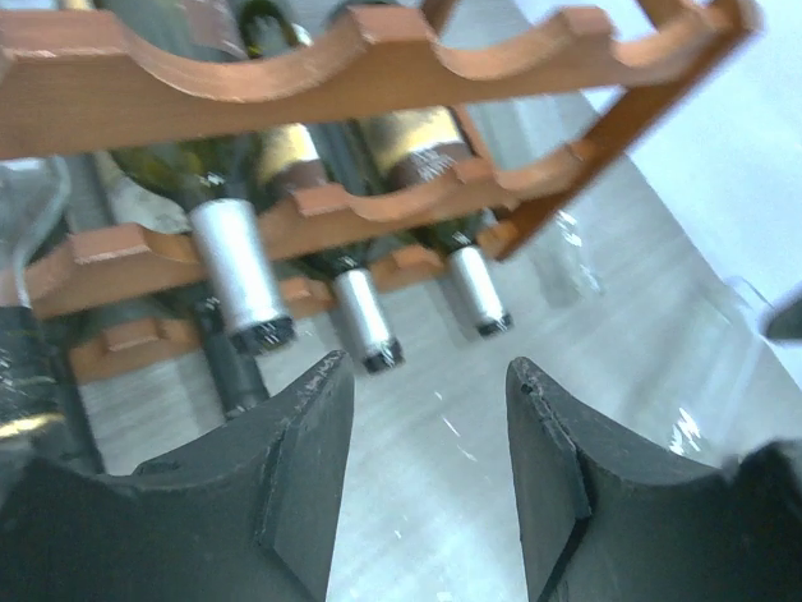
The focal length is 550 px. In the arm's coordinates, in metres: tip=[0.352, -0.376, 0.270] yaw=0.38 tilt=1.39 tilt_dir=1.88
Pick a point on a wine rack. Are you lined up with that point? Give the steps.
Wine rack: pixel (59, 72)
Going straight down, the gripper lands at: (283, 502)
Offset right in the picture ≈ -0.102 m
Offset up in the picture ≈ 0.057 m
Picture right, in the arm's axes = (cos(yaw), sin(yaw)) = (cos(0.38), sin(0.38)) = (0.929, 0.371)
Picture up, in the arm's axes = (-sin(yaw), cos(yaw)) = (-0.371, 0.929)
Move = offset right × picture right + offset up × picture up = -0.102 × (0.929, 0.371) + 0.057 × (-0.371, 0.929) = (-0.116, 0.015) m
Target = tip + move = (0.352, -0.376) + (-0.116, 0.015) = (0.236, -0.361) m
Distance to move = √((-0.116)² + 0.015²) = 0.117 m
Lined up (within 0.02 m)? 0.117 ≥ 0.02, so no
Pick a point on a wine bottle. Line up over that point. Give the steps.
Wine bottle: pixel (303, 157)
Going straight down, the gripper lands at: (283, 502)
Offset right in the picture ≈ -0.029 m (measured parallel to the ground, though from here the point appears right of the landing spot)
Offset up in the picture ≈ 0.201 m
Picture right, in the arm's axes = (cos(yaw), sin(yaw)) = (cos(0.38), sin(0.38)) = (0.929, 0.371)
Picture up, in the arm's axes = (-sin(yaw), cos(yaw)) = (-0.371, 0.929)
Move = offset right × picture right + offset up × picture up = -0.029 × (0.929, 0.371) + 0.201 × (-0.371, 0.929) = (-0.102, 0.176) m
Target = tip + move = (0.352, -0.376) + (-0.102, 0.176) = (0.250, -0.200) m
Distance to move = √((-0.102)² + 0.176²) = 0.203 m
Already lined up (within 0.02 m)? 0.203 ≥ 0.02, so no
